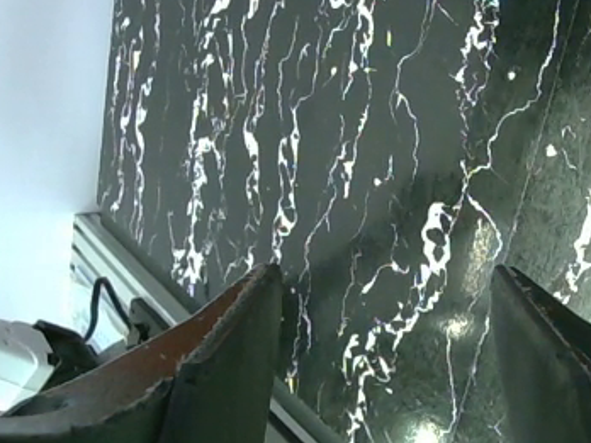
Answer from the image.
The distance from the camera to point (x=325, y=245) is 498 mm.
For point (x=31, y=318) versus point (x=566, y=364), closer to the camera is point (x=566, y=364).
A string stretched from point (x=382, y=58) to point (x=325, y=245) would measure 146 mm.
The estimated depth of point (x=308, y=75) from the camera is 500 mm.
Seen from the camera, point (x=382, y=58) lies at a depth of 433 mm.
